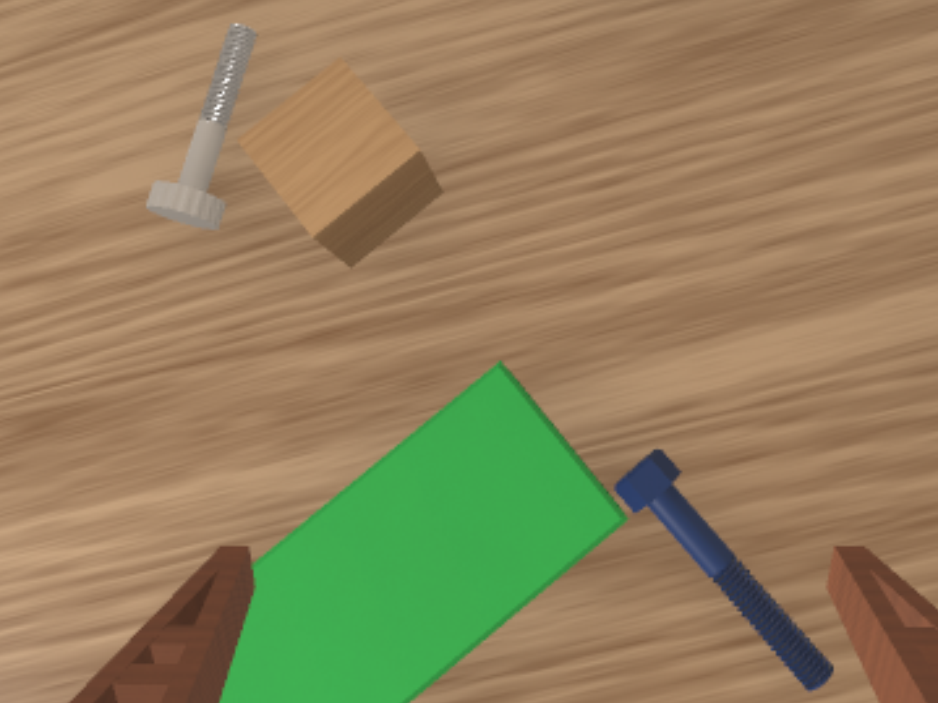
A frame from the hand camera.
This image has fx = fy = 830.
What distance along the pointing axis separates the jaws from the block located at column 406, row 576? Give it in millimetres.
The block located at column 406, row 576 is 32 mm ahead.
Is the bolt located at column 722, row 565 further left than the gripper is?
Nope
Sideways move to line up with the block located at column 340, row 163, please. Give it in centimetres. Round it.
Should be 4 cm left.
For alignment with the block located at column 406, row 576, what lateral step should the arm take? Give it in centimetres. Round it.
For the block located at column 406, row 576: 2 cm left.
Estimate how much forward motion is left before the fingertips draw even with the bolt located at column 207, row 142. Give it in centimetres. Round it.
12 cm or so.
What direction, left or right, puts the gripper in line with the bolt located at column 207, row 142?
Going by the photo, left.
